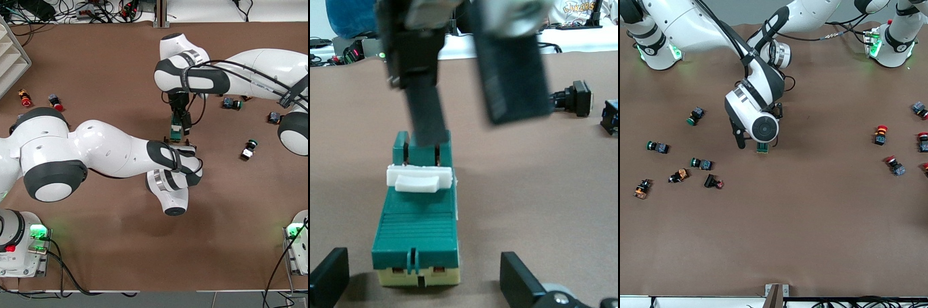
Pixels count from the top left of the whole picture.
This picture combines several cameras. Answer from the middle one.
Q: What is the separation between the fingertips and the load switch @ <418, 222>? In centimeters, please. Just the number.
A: 3.9
